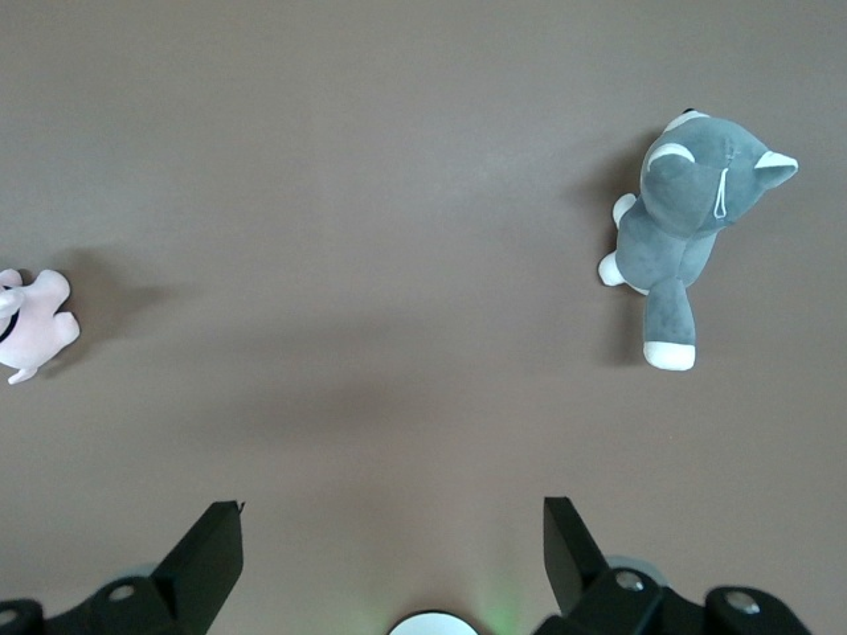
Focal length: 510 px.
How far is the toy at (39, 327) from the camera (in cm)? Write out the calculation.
True size ≈ 11.2 cm
Edge pixels: (39, 274), (39, 367)
Size in pixels = 367 − 274 = 93 px
Depth = focal length × true size ÷ size in pixels = 510 × 11.2 ÷ 93 = 61.4 cm
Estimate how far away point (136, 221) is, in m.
0.63
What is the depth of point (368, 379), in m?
0.66
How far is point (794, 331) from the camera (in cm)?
64.3
